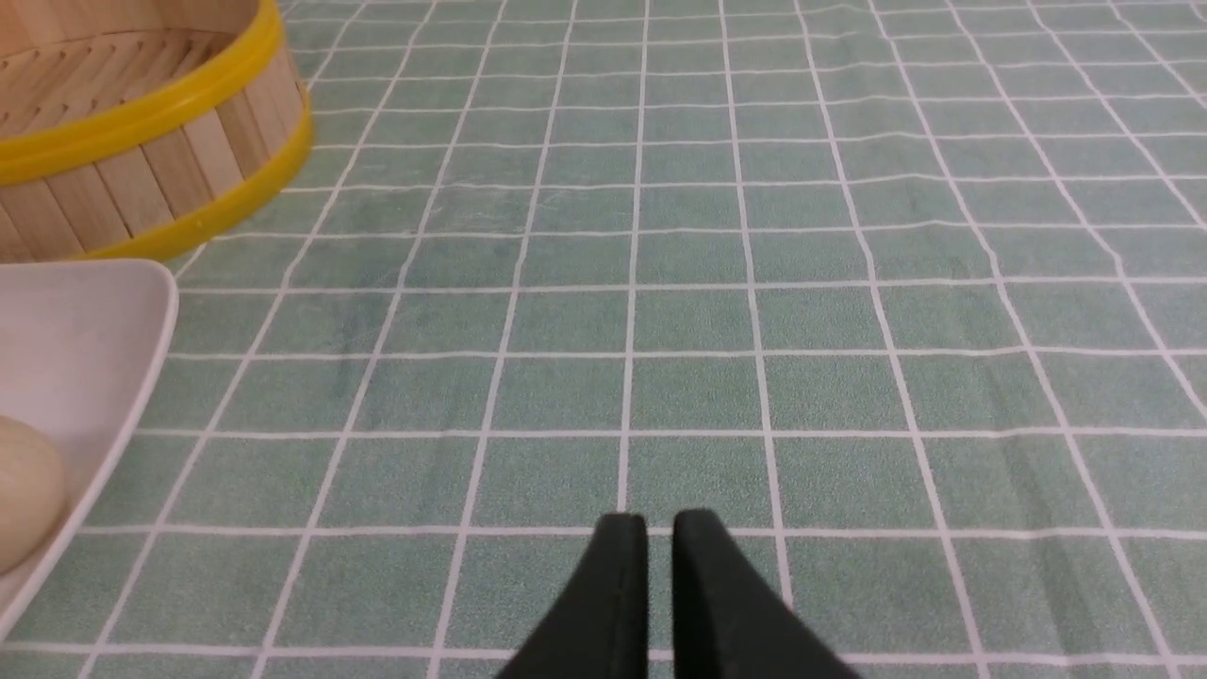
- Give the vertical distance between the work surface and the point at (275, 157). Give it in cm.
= 1.5
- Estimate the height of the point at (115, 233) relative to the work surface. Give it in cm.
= 1.9
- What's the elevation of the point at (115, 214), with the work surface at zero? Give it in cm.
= 2.7
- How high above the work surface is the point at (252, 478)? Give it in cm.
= 0.0
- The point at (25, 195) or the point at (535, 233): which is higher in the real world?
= point at (25, 195)
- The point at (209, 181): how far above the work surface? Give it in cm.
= 2.4
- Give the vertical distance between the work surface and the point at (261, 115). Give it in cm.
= 3.6
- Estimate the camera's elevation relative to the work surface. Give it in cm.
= 21.4
